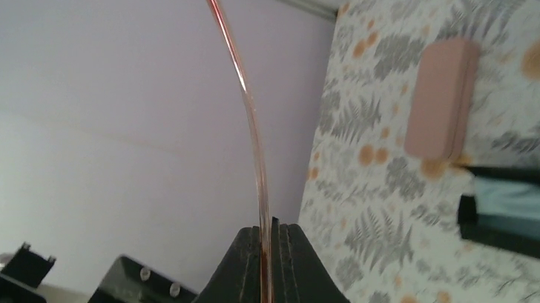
| the light-blue cloth near 507,198 ↔ the pink case near 446,75 distance (centimetres) | 16 |
| estimated width of the pink case (centimetres) | 7 |
| viewer distance to the light-blue cloth near 507,198 (centimetres) | 33 |
| true length of the pink case (centimetres) | 16 |
